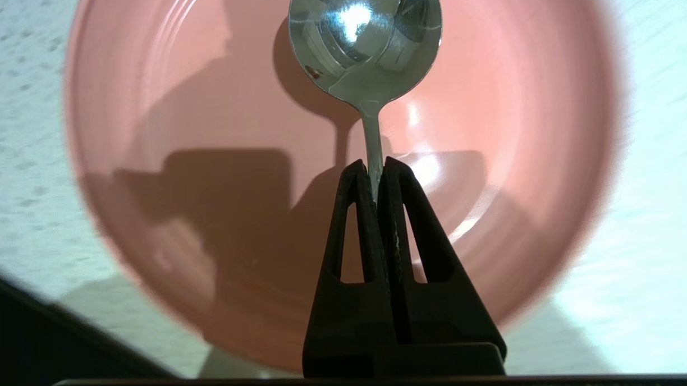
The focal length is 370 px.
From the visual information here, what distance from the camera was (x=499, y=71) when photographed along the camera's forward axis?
0.501 feet

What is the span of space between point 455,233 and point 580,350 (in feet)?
0.247

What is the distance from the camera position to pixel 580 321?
155mm

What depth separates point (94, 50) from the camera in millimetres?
141

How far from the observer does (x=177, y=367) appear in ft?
0.492

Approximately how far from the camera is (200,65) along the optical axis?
0.475ft

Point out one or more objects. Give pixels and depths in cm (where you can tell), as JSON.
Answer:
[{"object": "silver spoon", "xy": [365, 38]}, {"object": "round pink dish", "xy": [167, 127], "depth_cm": 14.7}]

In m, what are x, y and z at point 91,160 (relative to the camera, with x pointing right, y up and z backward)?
(-0.103, 0.013, -0.147)

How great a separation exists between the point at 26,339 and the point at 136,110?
0.101 metres

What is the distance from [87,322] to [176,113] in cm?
9.5

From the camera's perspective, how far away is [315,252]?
14.8 cm

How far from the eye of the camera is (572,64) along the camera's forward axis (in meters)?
0.148

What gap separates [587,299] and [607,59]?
0.099 metres

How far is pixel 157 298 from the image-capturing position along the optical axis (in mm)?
148

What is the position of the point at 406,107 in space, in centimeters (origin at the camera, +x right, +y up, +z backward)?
(2.6, 3.6, -15.1)
